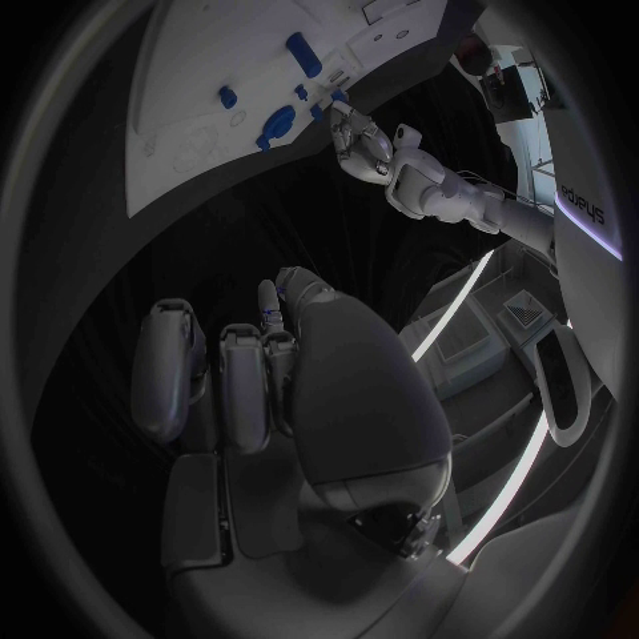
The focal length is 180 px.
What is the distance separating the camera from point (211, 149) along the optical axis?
6.95 inches

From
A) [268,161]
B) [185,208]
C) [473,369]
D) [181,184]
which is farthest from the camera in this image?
[473,369]

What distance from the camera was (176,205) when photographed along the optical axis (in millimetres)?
217

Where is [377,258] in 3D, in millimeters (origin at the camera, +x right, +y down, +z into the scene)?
(377, -293, 1040)

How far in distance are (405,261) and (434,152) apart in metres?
0.629

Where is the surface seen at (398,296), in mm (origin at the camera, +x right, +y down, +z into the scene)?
(593, -127, 1200)

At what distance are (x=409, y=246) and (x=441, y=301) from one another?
6.273 feet

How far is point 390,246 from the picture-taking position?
3.341 ft

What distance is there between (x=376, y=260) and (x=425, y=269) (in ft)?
1.412

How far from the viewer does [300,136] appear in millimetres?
379

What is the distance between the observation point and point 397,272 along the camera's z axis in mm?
1108

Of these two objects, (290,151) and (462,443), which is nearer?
(290,151)

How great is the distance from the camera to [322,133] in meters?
0.481

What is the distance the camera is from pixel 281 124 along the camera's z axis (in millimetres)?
230

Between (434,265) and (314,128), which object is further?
(434,265)

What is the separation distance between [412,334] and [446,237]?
1.446 meters

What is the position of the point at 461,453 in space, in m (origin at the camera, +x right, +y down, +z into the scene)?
(1.631, 1.218, 1.394)

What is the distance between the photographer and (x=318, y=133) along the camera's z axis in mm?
458

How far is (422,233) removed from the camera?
1.006m

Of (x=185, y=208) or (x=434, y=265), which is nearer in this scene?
(x=185, y=208)

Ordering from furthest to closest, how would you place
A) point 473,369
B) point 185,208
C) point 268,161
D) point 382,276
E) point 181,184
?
point 473,369 → point 382,276 → point 268,161 → point 185,208 → point 181,184

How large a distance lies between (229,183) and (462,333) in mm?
2862

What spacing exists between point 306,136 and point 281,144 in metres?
0.129
